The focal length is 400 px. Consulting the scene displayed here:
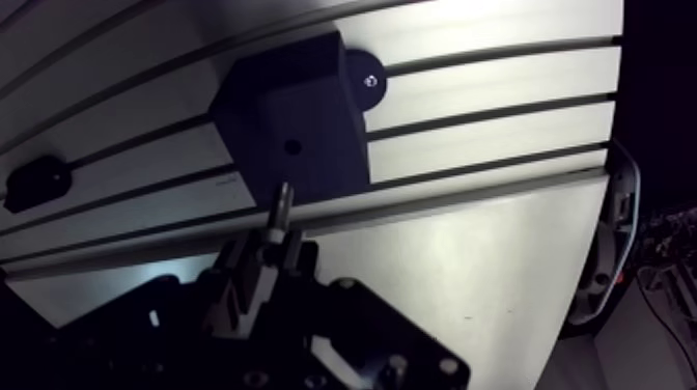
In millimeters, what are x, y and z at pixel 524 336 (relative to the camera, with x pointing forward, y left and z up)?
(499, -254, -185)

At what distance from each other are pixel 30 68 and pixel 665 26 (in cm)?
167.4

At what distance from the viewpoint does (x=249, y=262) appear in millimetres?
151

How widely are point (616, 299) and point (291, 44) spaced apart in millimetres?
2532

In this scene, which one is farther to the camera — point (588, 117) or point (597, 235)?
point (597, 235)

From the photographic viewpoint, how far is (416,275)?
0.40 m

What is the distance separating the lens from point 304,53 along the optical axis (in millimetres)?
225

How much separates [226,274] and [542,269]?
0.37 meters

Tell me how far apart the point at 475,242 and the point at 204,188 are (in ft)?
0.84

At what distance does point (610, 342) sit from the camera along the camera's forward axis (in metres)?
2.04

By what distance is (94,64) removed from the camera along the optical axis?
0.808ft

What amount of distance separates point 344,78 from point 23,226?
44.9 cm

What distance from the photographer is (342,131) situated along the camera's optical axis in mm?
213

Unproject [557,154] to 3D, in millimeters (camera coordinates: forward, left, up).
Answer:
(308, -185, 45)

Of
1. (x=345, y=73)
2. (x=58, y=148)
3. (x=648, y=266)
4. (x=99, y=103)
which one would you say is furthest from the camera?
(x=648, y=266)

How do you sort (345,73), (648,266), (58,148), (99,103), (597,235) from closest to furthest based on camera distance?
1. (345,73)
2. (99,103)
3. (58,148)
4. (597,235)
5. (648,266)

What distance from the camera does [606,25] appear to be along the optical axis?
0.728ft

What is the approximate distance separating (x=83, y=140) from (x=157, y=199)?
9.1 centimetres

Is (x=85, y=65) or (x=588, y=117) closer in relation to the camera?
(x=85, y=65)

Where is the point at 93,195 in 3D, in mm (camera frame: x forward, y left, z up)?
(339, 249, 10)

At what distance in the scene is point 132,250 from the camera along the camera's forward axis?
0.40 metres

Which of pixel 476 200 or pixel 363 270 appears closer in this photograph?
pixel 476 200

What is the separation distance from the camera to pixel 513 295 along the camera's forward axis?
42.8 centimetres
